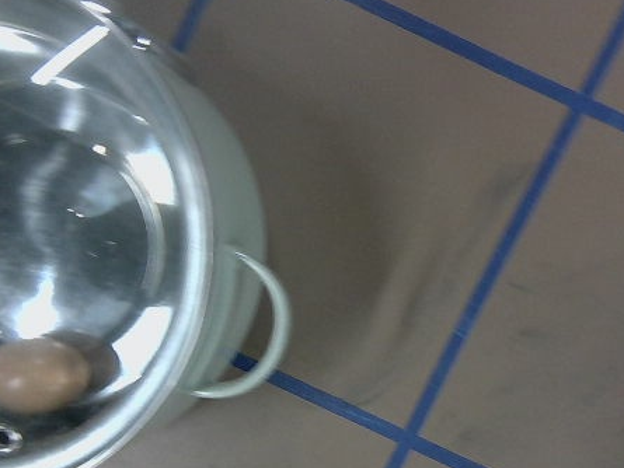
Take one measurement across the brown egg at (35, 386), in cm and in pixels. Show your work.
Actual span ≈ 3.8 cm
Edge pixels: (30, 341), (39, 413)
Span in the image = √((39 - 30)² + (413 - 341)²) = 73 px
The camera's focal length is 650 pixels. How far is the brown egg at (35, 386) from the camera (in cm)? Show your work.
Depth = focal length × actual span / span in the image = 650 × 3.8 / 73 = 33.8 cm
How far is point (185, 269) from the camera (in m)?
0.296
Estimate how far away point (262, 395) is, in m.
0.418
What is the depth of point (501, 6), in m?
0.394
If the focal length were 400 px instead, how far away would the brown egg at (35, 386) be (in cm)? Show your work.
Depth = focal length × actual span / span in the image = 400 × 3.8 / 73 = 20.8 cm
